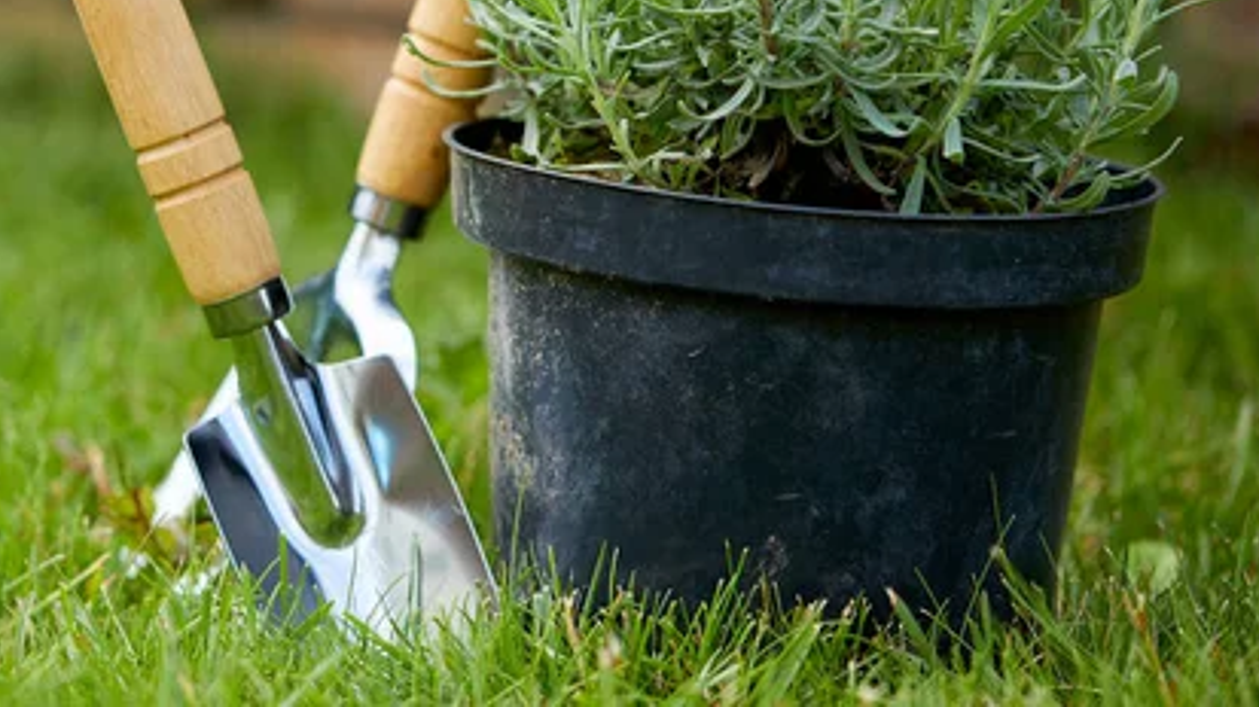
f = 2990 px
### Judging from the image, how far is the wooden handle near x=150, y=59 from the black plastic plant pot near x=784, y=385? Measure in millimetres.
176 mm

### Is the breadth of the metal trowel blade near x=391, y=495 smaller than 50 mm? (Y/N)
N

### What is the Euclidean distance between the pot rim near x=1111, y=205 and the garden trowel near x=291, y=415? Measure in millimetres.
214 mm

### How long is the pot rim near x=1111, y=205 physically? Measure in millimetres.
178 mm

